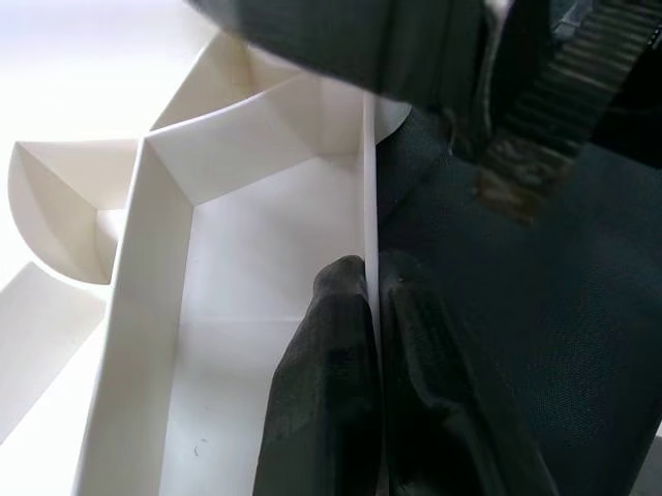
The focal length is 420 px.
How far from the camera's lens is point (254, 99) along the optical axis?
0.408 ft

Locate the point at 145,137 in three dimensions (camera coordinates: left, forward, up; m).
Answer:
(0.056, 0.124, 0.033)

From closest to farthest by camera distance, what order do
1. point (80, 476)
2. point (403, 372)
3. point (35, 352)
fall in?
1. point (403, 372)
2. point (80, 476)
3. point (35, 352)

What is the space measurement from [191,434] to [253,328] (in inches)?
1.31

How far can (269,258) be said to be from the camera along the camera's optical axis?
0.458ft

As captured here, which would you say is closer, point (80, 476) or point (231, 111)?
point (80, 476)

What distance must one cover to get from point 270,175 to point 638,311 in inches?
4.97

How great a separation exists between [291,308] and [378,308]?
57 mm

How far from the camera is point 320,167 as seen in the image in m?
0.152

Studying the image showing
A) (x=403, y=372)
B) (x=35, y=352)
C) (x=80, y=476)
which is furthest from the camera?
(x=35, y=352)

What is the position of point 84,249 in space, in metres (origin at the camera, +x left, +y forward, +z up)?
(0.086, 0.144, 0.000)

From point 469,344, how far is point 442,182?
0.091 m

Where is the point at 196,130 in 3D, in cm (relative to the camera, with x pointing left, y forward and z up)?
(4.2, 12.7, 3.6)

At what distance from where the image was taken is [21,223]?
12.3 centimetres

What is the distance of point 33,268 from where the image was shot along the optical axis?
10.9cm

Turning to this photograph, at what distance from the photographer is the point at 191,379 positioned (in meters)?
0.123

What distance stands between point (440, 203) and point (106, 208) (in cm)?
12.0

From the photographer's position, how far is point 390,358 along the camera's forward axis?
0.067m

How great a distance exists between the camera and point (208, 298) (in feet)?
0.443

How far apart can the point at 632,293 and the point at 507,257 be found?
0.126ft

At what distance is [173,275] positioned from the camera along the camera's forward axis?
0.133 meters

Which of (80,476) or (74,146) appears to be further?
(74,146)
